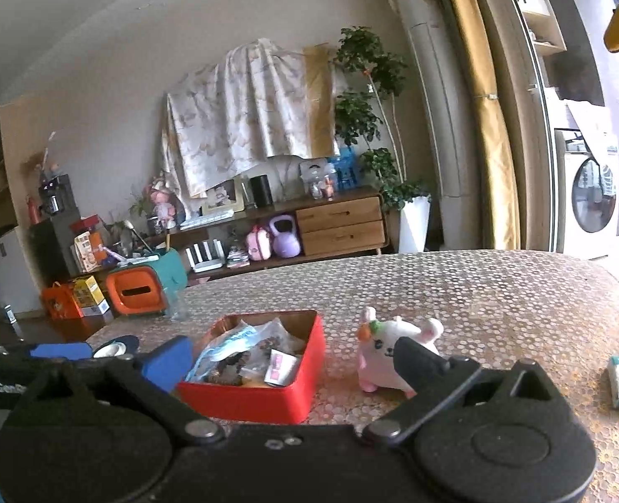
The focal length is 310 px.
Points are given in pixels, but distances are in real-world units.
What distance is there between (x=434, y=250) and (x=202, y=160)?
1.70 metres

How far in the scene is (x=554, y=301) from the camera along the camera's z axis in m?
0.44

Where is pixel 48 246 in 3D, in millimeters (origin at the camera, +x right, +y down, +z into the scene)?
(-2332, -79, 2062)

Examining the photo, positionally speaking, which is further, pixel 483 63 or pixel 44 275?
pixel 44 275

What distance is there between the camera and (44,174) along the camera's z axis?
208.8cm

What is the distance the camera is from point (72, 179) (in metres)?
2.19

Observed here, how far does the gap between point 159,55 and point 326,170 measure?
5.267ft

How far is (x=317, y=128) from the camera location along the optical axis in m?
1.89

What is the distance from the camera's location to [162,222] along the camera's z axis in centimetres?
212.0

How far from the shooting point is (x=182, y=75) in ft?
6.16

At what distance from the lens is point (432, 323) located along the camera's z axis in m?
0.31

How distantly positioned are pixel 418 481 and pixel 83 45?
3364 millimetres

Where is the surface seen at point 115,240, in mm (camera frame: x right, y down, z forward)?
(-1652, -116, 2284)

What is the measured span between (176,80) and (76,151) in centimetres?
119.4

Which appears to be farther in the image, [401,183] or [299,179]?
[299,179]

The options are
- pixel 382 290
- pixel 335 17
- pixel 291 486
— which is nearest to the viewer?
pixel 291 486

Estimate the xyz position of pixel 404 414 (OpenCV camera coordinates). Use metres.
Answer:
(0.022, 0.036, 0.061)

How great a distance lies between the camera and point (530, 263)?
1.956ft

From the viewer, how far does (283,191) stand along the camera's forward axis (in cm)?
215.8

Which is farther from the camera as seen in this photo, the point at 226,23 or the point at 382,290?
the point at 226,23

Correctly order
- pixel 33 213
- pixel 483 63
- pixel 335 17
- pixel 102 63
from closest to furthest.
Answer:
pixel 483 63 → pixel 335 17 → pixel 102 63 → pixel 33 213

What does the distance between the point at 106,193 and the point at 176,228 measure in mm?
846

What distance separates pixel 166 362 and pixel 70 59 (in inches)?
132.14
